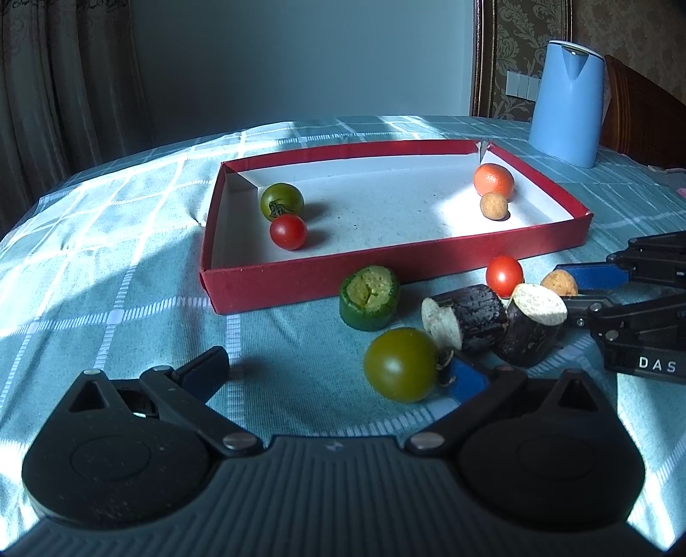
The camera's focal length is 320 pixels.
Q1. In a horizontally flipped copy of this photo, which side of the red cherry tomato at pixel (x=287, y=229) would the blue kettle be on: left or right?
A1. left

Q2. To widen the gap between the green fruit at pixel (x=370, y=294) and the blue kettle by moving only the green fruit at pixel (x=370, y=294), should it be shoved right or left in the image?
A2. left

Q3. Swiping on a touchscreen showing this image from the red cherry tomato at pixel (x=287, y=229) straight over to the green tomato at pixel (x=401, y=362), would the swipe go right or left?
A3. right

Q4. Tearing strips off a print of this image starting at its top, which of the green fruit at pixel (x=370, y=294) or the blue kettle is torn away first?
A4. the blue kettle

